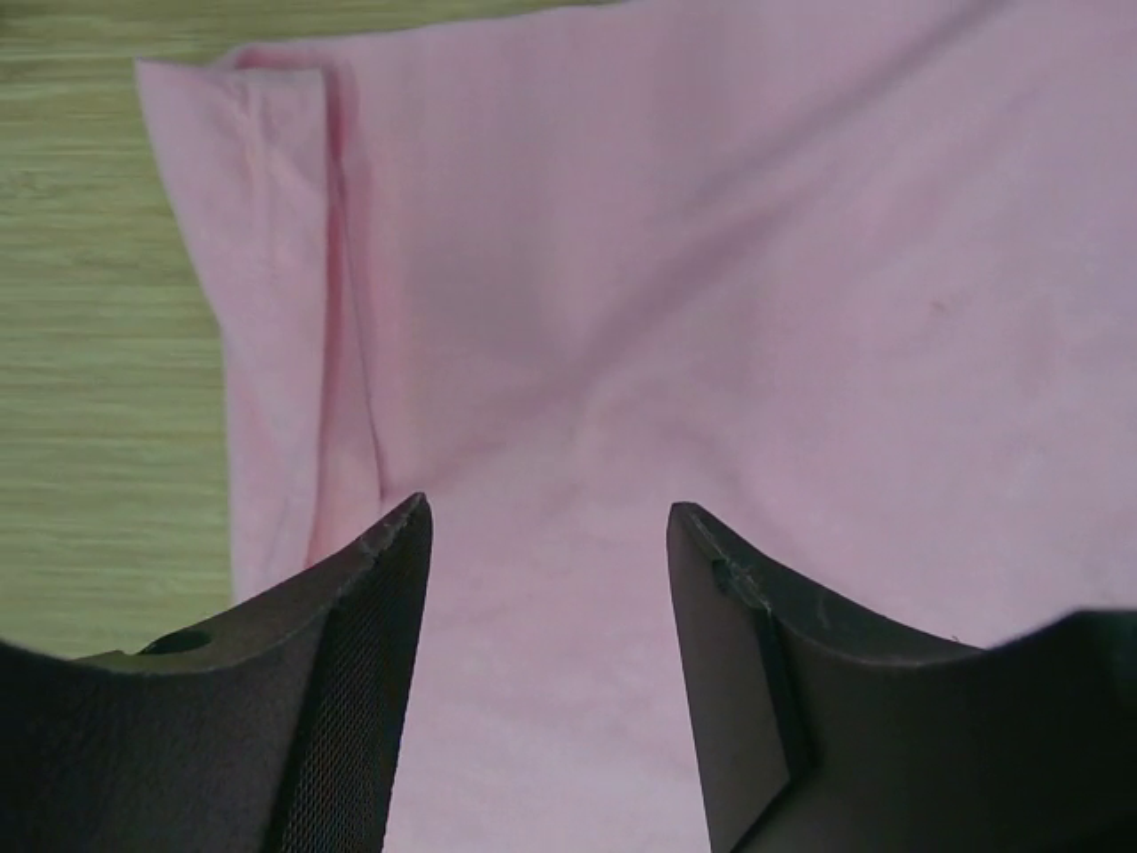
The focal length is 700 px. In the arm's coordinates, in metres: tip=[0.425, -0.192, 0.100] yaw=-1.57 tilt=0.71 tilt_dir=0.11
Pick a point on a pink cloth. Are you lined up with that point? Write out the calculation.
Pink cloth: at (784, 265)
Spot straight below the gripper: (579, 444)
Error right in the picture ≈ 0.063 m
Error up in the picture ≈ 0.057 m
Picture right, in the arm's axes = (cos(yaw), sin(yaw)) = (cos(-1.57), sin(-1.57)) = (0.001, -1.000)
Picture up, in the arm's axes = (-sin(yaw), cos(yaw)) = (1.000, 0.001)
Move = error right × picture right + error up × picture up = 0.063 × (0.001, -1.000) + 0.057 × (1.000, 0.001) = (0.057, -0.063) m
Goal = tip + move = (0.425, -0.192) + (0.057, -0.063) = (0.482, -0.255) m
Distance to move = √(0.057² + (-0.063)²) = 0.085 m
Lined up (within 0.02 m)? 0.085 ≥ 0.02, so no
